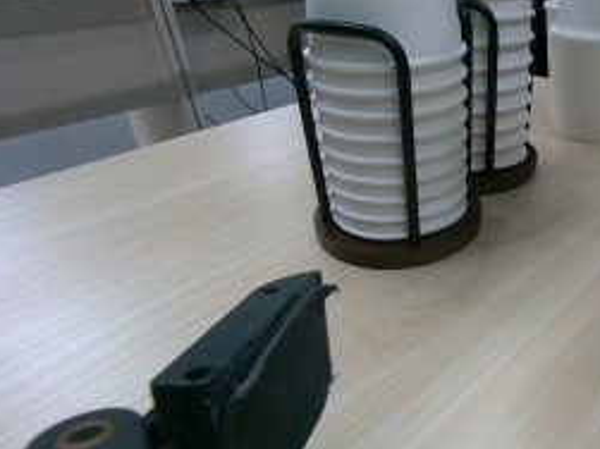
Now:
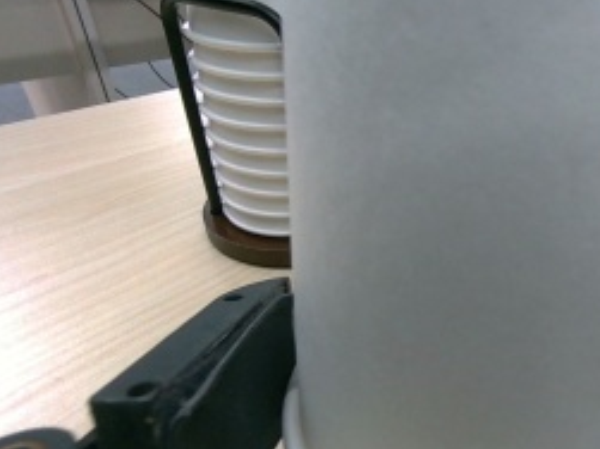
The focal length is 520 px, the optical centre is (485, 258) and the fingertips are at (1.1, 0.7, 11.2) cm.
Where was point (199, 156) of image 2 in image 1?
[313, 168]
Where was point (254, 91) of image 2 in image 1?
[367, 108]
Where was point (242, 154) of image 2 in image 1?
[353, 164]
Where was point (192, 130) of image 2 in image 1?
[307, 145]
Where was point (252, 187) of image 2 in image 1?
[362, 195]
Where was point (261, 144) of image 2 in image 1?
[371, 155]
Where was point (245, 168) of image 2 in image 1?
[355, 177]
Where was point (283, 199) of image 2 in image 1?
[393, 205]
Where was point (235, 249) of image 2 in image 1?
[345, 252]
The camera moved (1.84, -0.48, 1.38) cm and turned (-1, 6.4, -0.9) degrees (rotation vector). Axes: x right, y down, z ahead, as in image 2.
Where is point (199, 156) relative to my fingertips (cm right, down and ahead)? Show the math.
Match in image 1: (313, 168)
Lens distortion: small
Without the rotation = (313, 168) rotated by (1, -6.4, 0.9) degrees = (247, 151)
Parallax in x = 247 - 199 = 48 px
Pixels from centre = 247 - 485 = -238 px
Depth = (focal length * move right - pixels from centre * move ahead) / parallax = (520 * 1.84 - (-238) * 1.38) / 48 = (956.8 - (-328.44)) / 48 = 1285.24 / 48 = 26.8 cm
Right of the camera = (x - centre x) * depth / focal length = (199 - 485) * 26.8 / 520 = -14.7 cm
Down from the camera = (y - centre y) * depth / focal length = (156 - 258) * 26.8 / 520 = -5.3 cm
Offset = (right, down, depth) - fingertips = (-14.7, -5.3, 26.8) - (1.1, 0.7, 11.2) = (-15.8, -6.0, 15.6) cm
Between the fingers? no
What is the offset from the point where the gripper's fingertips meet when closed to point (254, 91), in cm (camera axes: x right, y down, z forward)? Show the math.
Match in image 1: (367, 108)
Lens distortion: small
Without the rotation = (367, 108) rotated by (1, -6.4, 0.9) degrees = (306, 91)
Parallax in x = 306 - 254 = 52 px
Pixels from centre = 306 - 485 = -179 px
Depth = (focal length * move right - pixels from centre * move ahead) / parallax = (520 * 1.84 - (-179) * 1.38) / 52 = (956.8 - (-247.02)) / 52 = 1203.82 / 52 = 23.2 cm
Right of the camera = (x - centre x) * depth / focal length = (254 - 485) * 23.2 / 520 = -10.3 cm
Down from the camera = (y - centre y) * depth / focal length = (91 - 258) * 23.2 / 520 = -7.5 cm
Offset = (right, down, depth) - fingertips = (-10.3, -7.5, 23.2) - (1.1, 0.7, 11.2) = (-11.4, -8.2, 12.0) cm
Between the fingers? no
